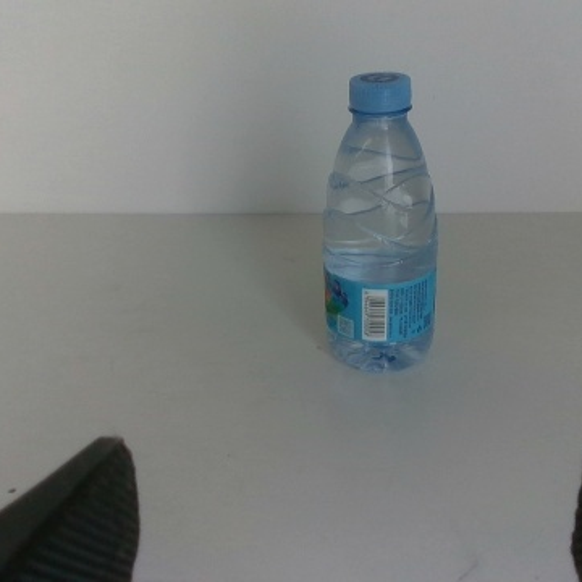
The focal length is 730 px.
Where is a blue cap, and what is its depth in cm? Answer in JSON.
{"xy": [380, 89], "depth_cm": 34.9}
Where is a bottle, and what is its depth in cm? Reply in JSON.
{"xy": [380, 215], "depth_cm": 36.8}
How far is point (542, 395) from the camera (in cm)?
40.0
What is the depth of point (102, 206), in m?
0.645
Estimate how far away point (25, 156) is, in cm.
62.4
